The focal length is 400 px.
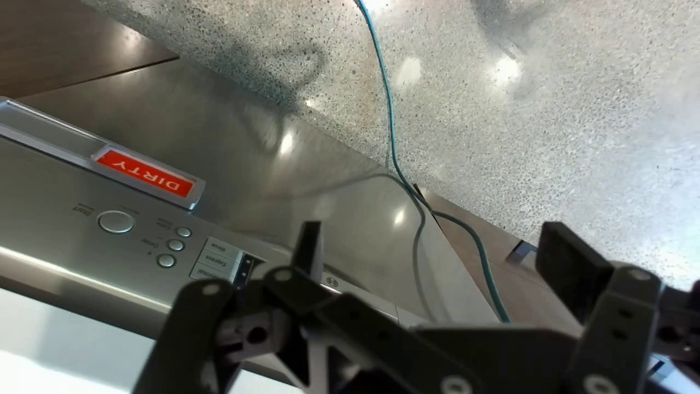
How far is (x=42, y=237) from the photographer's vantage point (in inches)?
9.58

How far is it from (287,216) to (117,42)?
488mm

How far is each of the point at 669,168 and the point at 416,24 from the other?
2.823ft

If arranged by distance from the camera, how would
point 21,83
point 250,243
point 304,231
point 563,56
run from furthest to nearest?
point 563,56, point 21,83, point 250,243, point 304,231

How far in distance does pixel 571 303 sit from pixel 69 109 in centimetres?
45.6

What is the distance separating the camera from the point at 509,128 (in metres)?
1.068

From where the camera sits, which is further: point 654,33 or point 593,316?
point 654,33

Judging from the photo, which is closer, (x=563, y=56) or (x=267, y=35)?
(x=267, y=35)

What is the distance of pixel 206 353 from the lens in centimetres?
8.5

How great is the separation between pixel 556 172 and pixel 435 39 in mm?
519

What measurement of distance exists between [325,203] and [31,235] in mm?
364

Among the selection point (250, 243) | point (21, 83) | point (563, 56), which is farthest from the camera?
point (563, 56)

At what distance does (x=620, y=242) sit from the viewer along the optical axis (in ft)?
4.134

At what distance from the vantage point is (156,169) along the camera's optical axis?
1.217 ft

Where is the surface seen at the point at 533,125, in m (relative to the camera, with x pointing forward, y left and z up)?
(1.071, -0.485, 0.197)

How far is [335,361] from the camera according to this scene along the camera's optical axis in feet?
0.329

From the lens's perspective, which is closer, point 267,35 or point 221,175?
point 221,175

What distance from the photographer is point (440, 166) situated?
1095 millimetres

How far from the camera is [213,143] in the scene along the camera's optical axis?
0.528 meters

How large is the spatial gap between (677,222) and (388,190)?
1.023 metres

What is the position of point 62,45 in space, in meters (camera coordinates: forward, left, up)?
(0.538, 0.387, 0.205)

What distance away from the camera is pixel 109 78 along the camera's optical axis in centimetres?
52.1

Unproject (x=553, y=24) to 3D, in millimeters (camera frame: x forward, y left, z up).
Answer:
(969, -488, 420)
